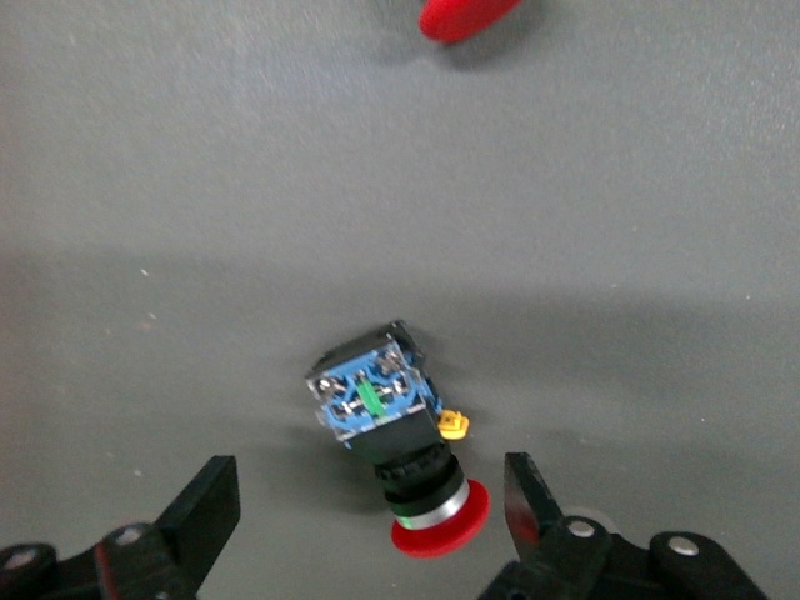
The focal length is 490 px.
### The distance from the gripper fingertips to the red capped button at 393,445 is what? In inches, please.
0.7 inches.

